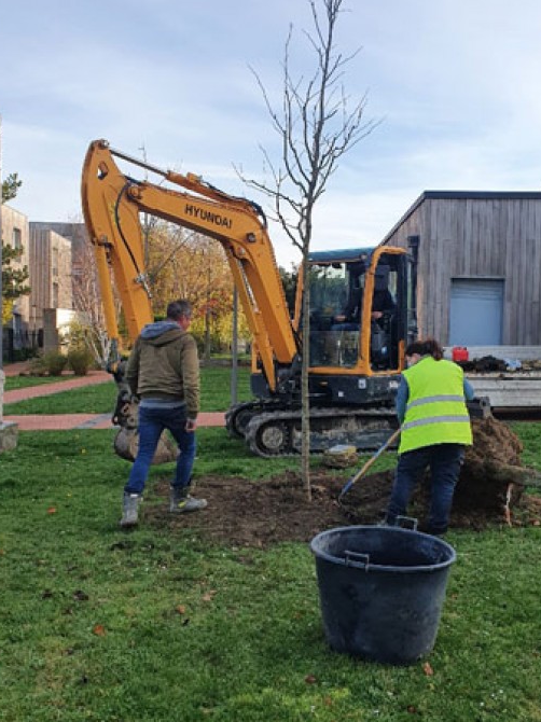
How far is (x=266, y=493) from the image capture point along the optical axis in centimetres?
701

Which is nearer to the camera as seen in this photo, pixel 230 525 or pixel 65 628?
pixel 65 628

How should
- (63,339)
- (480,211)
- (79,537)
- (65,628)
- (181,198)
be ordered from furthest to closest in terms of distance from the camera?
(63,339) → (480,211) → (181,198) → (79,537) → (65,628)

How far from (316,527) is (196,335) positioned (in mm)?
29643

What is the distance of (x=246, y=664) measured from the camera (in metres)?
3.56

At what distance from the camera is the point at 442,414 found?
17.8 feet

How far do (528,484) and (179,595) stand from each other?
3.99m

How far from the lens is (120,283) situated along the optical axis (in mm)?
8515

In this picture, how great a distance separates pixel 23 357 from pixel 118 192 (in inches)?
1178

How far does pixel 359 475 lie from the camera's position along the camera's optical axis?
6498 mm

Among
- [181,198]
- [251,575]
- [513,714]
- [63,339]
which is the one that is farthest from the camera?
[63,339]

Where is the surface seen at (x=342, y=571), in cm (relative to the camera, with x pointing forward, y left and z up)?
(349, -37, -107)

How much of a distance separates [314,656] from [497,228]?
570 inches

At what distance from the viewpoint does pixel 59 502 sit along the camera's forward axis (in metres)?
6.99

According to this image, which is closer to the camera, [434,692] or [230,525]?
[434,692]

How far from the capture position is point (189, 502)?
643cm

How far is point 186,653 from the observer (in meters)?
3.69

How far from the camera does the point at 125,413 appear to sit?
786 cm

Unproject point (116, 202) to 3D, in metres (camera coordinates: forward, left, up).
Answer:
(8.35, 1.86, 1.92)

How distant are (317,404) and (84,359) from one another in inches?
737

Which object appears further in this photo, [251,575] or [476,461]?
[476,461]

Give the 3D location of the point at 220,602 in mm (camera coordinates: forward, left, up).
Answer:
(4362, 317, -1534)

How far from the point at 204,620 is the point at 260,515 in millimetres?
2204
